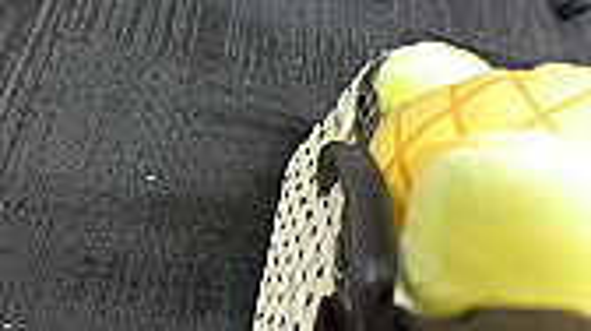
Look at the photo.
In this picture, how far from the camera is the spot at <51, 315>?
[A] 496 millimetres
[B] 239 millimetres

[B]

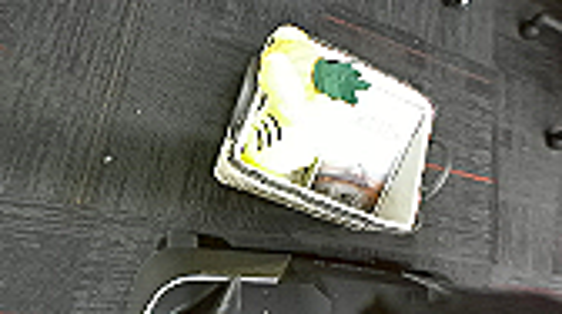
In this picture, how far from the camera is the dark carpet floor @ <108, 125>?
[A] 1092 millimetres
[B] 2071 millimetres
[C] 576 millimetres
[D] 304 millimetres

[C]

